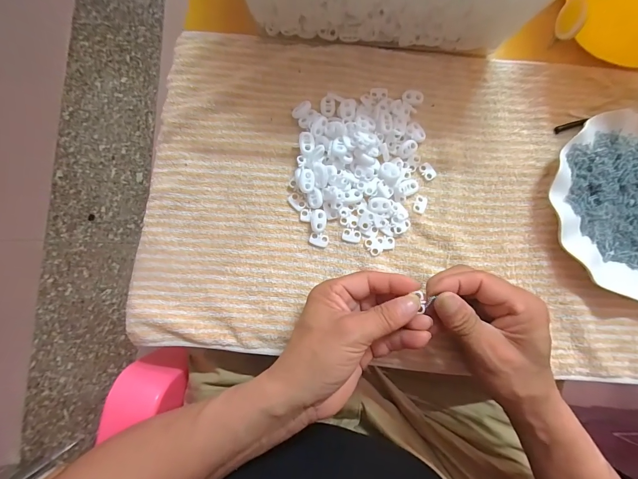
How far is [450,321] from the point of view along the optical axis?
0.248m

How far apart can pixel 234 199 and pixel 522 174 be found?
0.975ft

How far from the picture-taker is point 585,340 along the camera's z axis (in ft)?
1.004

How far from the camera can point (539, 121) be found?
33.5 cm

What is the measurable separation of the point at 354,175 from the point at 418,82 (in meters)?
0.129

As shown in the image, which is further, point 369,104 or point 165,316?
point 369,104

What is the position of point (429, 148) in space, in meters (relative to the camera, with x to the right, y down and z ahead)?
(0.115, -0.095, 0.334)

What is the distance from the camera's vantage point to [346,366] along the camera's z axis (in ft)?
0.746

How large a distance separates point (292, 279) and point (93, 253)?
0.732 meters

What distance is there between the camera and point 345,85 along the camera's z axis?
336 mm

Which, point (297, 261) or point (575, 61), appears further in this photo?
point (575, 61)

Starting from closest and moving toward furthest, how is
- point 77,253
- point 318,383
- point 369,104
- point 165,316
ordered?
point 318,383 → point 165,316 → point 369,104 → point 77,253

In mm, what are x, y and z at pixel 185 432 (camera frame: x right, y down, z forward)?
(-98, 140, 234)

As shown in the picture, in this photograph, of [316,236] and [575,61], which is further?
[575,61]

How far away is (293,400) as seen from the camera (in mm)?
224

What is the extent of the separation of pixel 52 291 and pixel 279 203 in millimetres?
781

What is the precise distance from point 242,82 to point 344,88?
0.106 metres

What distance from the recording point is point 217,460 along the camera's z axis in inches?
9.18

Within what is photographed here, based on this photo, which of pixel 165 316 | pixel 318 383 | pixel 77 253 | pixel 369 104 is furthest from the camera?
pixel 77 253

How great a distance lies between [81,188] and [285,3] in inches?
31.56

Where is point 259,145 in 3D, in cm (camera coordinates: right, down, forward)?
(-6.1, -9.7, 33.0)

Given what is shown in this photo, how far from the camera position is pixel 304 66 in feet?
1.100

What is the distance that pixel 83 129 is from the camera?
86.8cm
